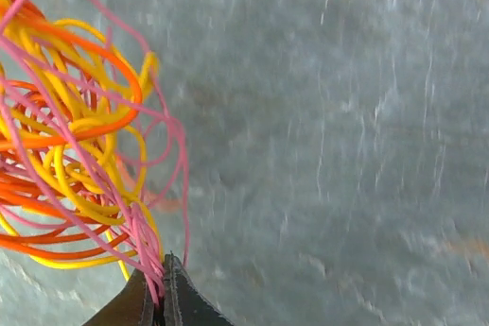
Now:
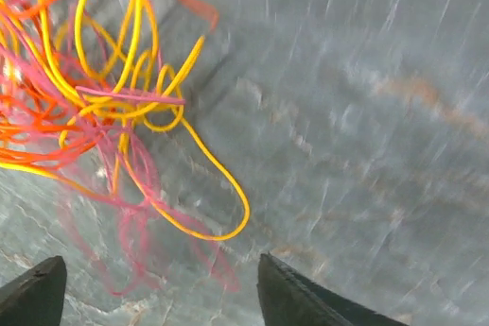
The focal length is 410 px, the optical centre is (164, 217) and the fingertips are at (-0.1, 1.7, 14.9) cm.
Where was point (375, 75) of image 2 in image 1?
[432, 240]
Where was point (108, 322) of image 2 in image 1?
out of view
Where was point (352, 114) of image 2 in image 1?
[416, 277]
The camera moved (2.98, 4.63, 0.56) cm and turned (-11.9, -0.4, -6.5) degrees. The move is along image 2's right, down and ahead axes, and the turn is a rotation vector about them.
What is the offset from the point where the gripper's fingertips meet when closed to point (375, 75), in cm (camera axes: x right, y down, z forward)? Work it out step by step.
Match in image 1: (432, 240)
Lens distortion: small
With the camera's turn undone = (432, 240) rotated by (11.9, 0.4, 6.5) degrees = (437, 185)
Parallax in y = 185 − 75 = 110 px
Pixels from centre = 185 − 217 = -32 px
Depth = (focal length × move down − pixels from centre × move ahead) / parallax = (410 × 4.63 − (-32) × 0.56) / 110 = (1898.3 − (-17.92)) / 110 = 1916.22 / 110 = 17.4 cm
Right of the camera = (x − centre x) × depth / focal length = (375 − 164) × 17.4 / 410 = 9.0 cm
Down from the camera = (y − centre y) × depth / focal length = (75 − 217) × 17.4 / 410 = -6.0 cm
Offset = (right, down, depth) − fingertips = (9.0, -6.0, 17.4) − (-0.1, 1.7, 14.9) = (9.1, -7.7, 2.5) cm
Would the fingertips close on that exact spot? no
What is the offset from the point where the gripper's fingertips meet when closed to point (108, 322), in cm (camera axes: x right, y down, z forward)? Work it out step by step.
Match in image 1: out of view, so can't triangulate
Depth by eye ≈ 22.2 cm
Right of the camera = (x − centre x) × depth / focal length = (108 − 164) × 22.2 / 410 = -3.0 cm
Down from the camera = (y − centre y) × depth / focal length = (322 − 217) × 22.2 / 410 = 5.7 cm
Offset = (right, down, depth) − fingertips = (-3.0, 5.7, 22.2) − (-0.1, 1.7, 14.9) = (-2.9, 4.0, 7.3) cm
Would the fingertips close on that exact spot? no
